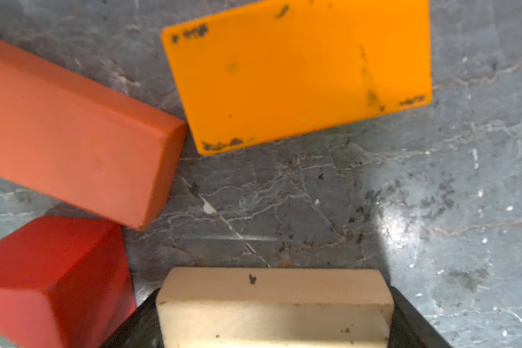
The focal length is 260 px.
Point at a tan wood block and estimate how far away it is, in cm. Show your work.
Pixel: (232, 313)
Edge pixels: (158, 312), (391, 315)
Size in pixels = √((391 − 158)² + (315 − 312)²) = 233 px
Actual size ≈ 7.5 cm
Depth = focal length × actual size ÷ size in pixels = 260 × 7.5 ÷ 233 = 8.4 cm
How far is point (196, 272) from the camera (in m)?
0.09
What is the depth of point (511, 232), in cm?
8.6
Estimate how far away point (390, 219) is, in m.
0.09
